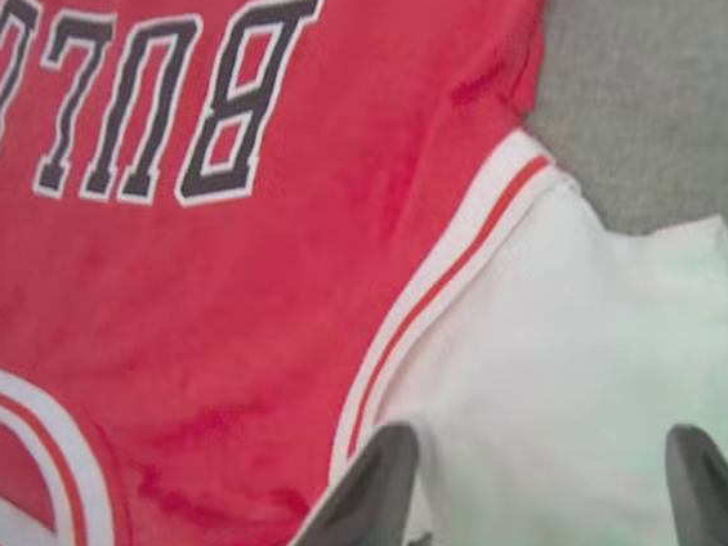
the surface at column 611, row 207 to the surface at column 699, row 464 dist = 8.7 cm.
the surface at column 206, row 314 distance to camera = 20.4 cm.
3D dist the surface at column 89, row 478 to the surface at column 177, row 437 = 3.2 cm.
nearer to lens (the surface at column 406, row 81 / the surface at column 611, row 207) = The surface at column 611, row 207.
